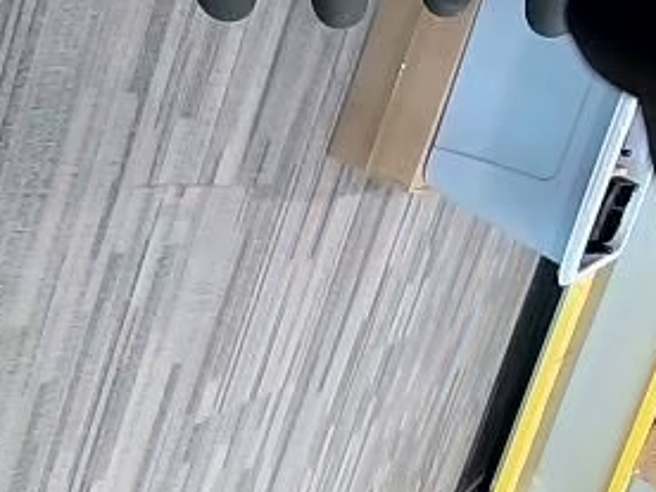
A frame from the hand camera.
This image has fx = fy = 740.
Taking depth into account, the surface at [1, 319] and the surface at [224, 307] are 29 cm apart.
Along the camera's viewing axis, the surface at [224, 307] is 93 cm out.
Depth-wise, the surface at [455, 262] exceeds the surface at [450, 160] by 65 cm.
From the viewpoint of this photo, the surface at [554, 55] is 78 cm away.
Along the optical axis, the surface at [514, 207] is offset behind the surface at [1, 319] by 15 cm.
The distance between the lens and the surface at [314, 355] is 116 cm.
